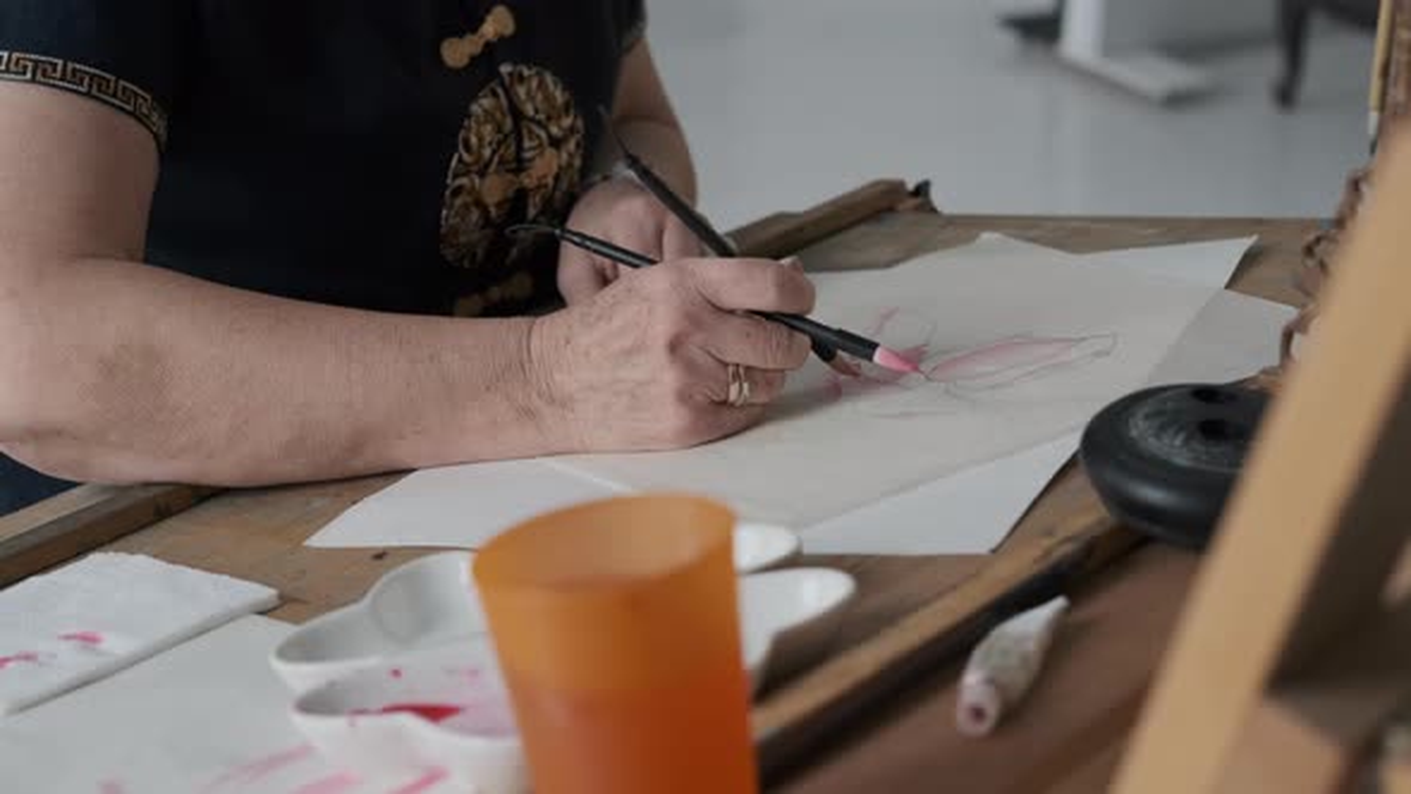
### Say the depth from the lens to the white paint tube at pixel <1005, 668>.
around 1.21 metres

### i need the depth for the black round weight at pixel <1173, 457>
around 1.30 metres

